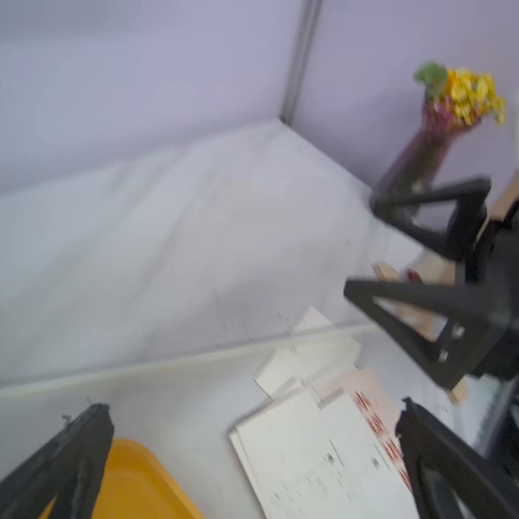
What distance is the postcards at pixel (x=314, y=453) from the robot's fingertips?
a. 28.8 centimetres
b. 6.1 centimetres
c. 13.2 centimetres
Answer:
a.
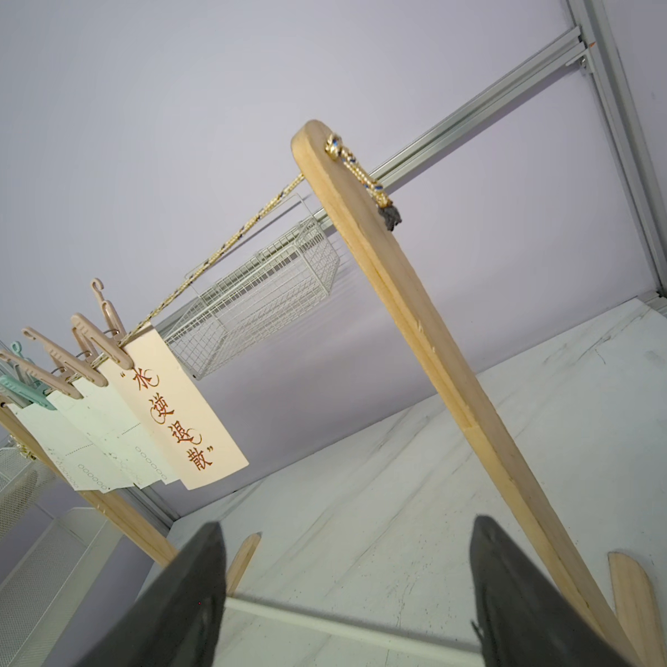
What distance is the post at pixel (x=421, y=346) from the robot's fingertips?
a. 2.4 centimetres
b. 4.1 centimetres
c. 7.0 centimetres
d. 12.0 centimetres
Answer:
d.
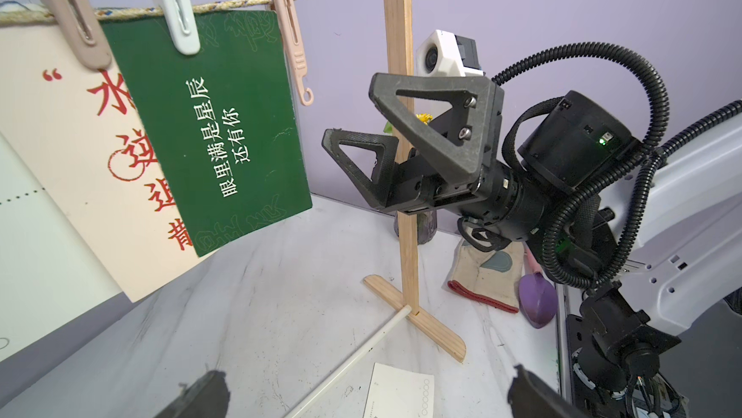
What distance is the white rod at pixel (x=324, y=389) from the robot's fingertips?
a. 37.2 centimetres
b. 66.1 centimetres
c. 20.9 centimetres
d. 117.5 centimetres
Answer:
a.
